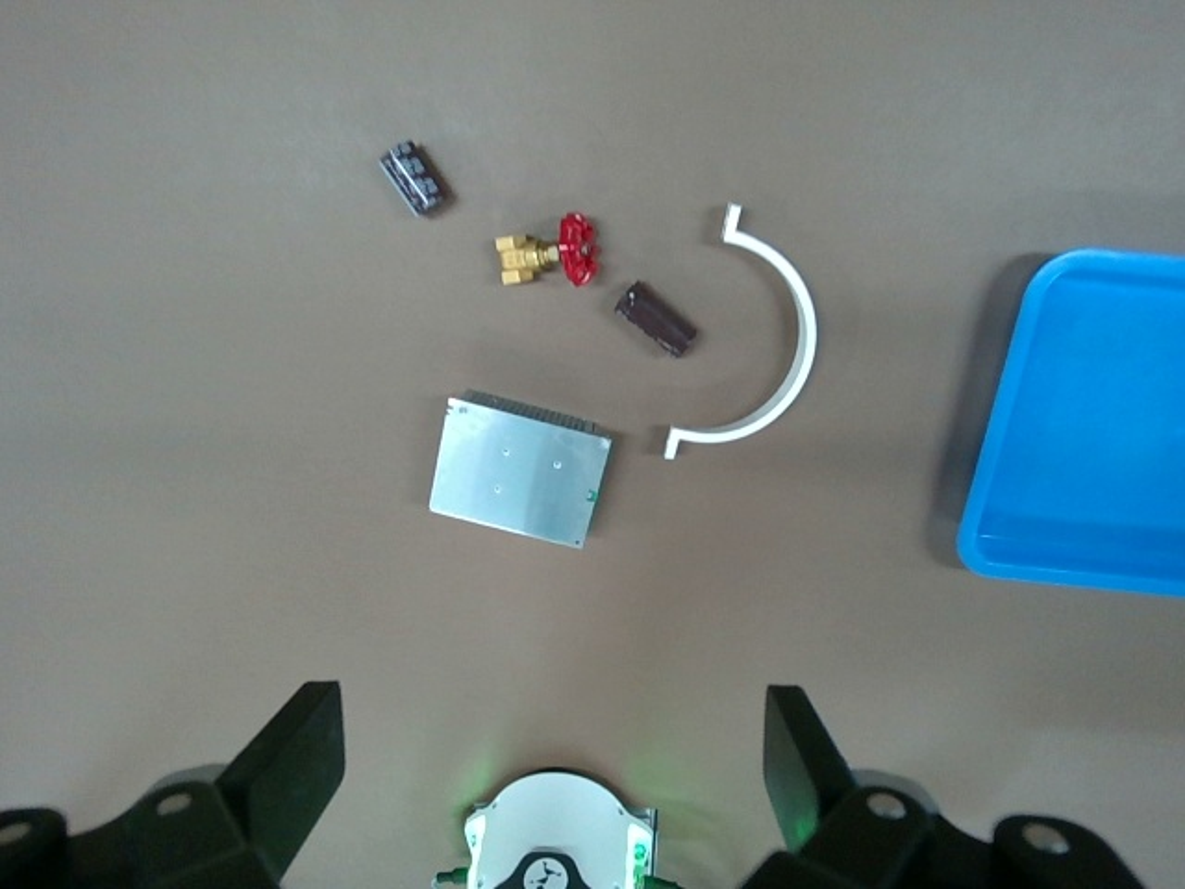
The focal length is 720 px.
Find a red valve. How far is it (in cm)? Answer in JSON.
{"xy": [578, 236], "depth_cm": 51.0}
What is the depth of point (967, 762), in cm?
68.3
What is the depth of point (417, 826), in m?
0.739
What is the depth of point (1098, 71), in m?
0.496
